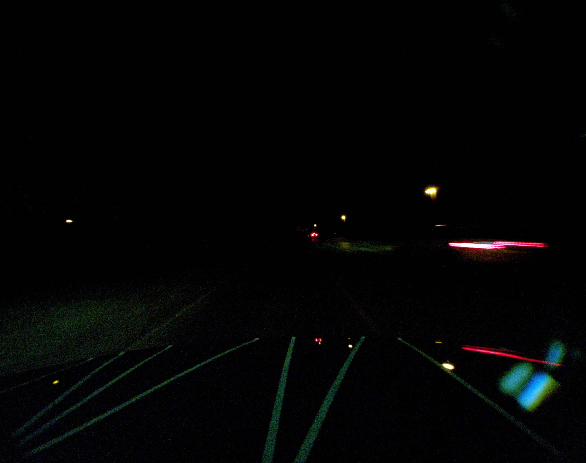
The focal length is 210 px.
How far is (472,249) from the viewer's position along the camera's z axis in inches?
225

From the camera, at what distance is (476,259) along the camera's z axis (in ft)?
18.3

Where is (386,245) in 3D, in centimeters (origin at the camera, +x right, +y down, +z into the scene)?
(875, 113, 1948)

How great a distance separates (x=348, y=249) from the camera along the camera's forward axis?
1848 cm

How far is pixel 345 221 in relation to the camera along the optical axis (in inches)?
1604

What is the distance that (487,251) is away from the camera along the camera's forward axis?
17.4 feet

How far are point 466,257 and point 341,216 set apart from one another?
4457 centimetres

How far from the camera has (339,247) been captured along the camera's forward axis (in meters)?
20.8

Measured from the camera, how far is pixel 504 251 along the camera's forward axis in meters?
4.94

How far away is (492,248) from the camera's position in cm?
525

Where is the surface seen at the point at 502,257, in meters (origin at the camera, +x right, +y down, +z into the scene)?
(5.07, 0.57, 5.00)

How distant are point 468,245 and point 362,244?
17685mm

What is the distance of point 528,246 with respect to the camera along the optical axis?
4.79m

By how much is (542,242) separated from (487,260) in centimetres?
111

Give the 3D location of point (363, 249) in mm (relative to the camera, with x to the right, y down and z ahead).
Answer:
(6052, 1349, 17907)
